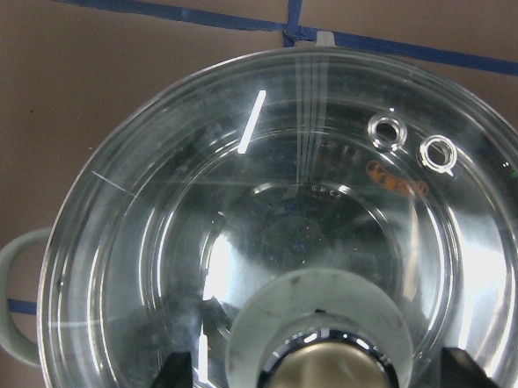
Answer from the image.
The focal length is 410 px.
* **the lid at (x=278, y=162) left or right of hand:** left
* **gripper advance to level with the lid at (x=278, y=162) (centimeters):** 10.8
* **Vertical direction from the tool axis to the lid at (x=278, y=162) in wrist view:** up
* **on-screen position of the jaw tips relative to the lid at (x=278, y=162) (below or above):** below
